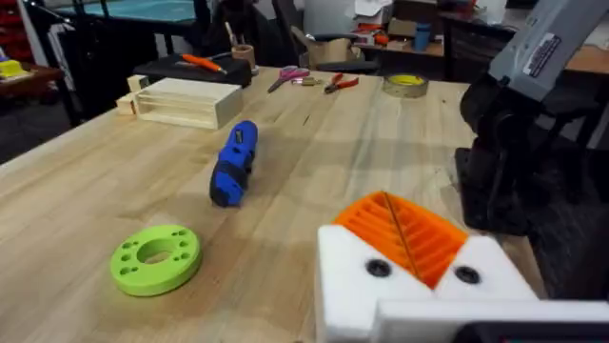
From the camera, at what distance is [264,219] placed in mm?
437

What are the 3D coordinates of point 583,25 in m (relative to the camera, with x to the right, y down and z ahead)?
(0.282, -0.149, 0.346)

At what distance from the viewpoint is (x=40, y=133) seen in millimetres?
2389

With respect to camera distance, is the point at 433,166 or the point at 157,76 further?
the point at 157,76

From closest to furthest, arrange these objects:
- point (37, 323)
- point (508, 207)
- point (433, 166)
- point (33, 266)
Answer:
point (37, 323) → point (33, 266) → point (508, 207) → point (433, 166)

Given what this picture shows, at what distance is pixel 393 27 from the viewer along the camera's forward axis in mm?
1997

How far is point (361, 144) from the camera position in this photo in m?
0.606

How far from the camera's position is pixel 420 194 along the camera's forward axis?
0.480 meters

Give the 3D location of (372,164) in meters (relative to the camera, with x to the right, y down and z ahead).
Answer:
(0.112, -0.017, 0.549)

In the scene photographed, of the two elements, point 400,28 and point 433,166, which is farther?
point 400,28

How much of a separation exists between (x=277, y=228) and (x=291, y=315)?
0.123 m

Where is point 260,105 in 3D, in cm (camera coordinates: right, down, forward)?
(-9.2, -15.3, 76.3)

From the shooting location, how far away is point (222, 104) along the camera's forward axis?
25.87 inches

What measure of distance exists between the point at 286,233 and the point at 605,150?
2376mm

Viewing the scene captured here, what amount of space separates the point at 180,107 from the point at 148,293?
432 millimetres

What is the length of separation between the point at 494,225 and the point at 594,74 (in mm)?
1528

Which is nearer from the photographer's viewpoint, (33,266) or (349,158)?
(33,266)

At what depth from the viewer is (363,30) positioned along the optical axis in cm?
201.0

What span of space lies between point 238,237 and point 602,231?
33.0 cm

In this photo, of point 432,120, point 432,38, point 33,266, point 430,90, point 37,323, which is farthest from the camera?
point 432,38

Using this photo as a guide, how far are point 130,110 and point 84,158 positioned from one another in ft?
0.608

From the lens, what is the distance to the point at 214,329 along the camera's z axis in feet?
1.015

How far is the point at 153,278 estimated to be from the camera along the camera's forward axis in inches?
13.09
